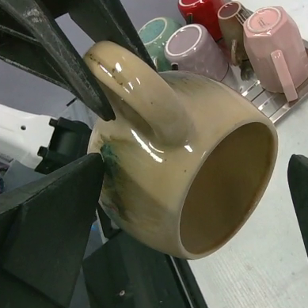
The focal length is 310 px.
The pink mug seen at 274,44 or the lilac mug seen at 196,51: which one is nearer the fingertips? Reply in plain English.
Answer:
Between the pink mug seen at 274,44 and the lilac mug seen at 196,51, the closer to the fingers is the pink mug.
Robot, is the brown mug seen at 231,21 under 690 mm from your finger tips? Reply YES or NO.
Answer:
YES
